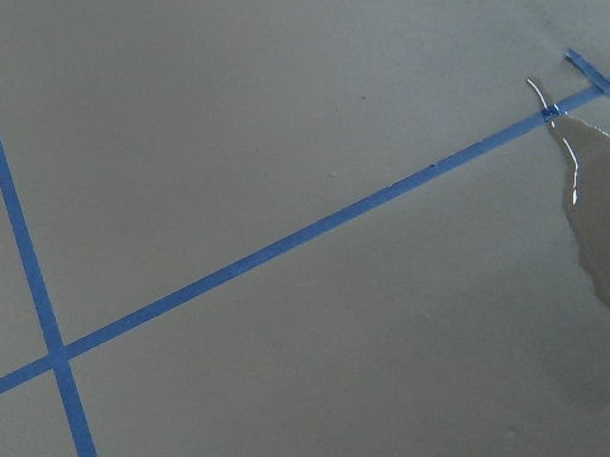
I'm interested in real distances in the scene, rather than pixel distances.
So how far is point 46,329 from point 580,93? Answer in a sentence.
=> As the crow flies, point 46,329 to point 580,93 is 388 millimeters.
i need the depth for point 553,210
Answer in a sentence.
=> By my estimate, point 553,210 is 369 millimeters from the camera.
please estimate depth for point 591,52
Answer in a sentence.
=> From the viewpoint of this photo, point 591,52 is 433 millimeters away.
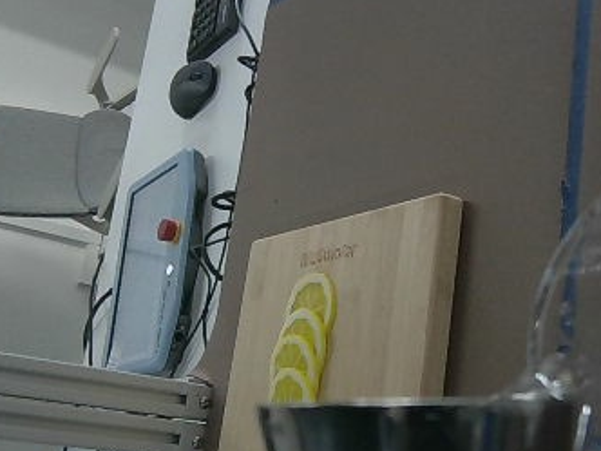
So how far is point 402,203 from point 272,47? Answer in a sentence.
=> As the crow flies, point 402,203 to point 272,47 is 325 millimeters.
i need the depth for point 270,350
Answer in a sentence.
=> By my estimate, point 270,350 is 623 millimeters from the camera.
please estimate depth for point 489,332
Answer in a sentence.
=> From the viewpoint of this photo, point 489,332 is 453 millimeters away.
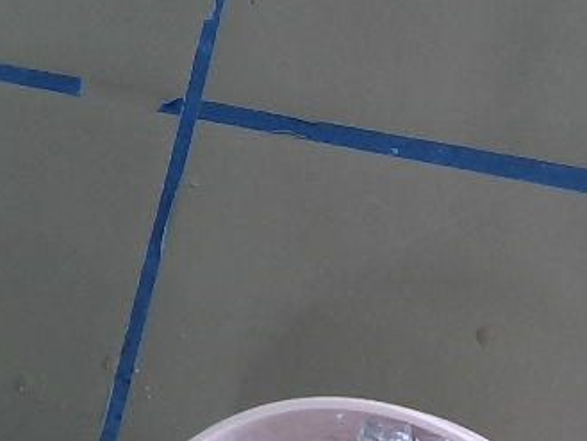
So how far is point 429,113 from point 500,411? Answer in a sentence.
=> As the crow flies, point 429,113 to point 500,411 is 133 millimeters.
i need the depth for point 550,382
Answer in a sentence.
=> By my estimate, point 550,382 is 331 millimeters from the camera.
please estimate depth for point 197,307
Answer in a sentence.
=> From the viewpoint of this photo, point 197,307 is 412 millimeters away.
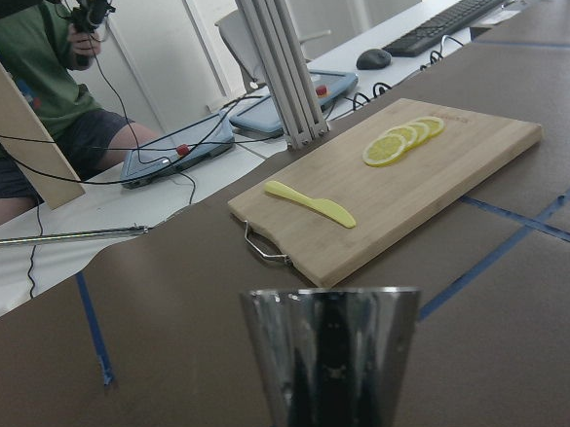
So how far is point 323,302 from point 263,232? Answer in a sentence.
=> As the crow flies, point 323,302 to point 263,232 is 425 millimeters.
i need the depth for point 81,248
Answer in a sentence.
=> By my estimate, point 81,248 is 923 millimeters from the camera.
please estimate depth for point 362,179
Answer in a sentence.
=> From the viewpoint of this photo, point 362,179 is 557 millimeters away.
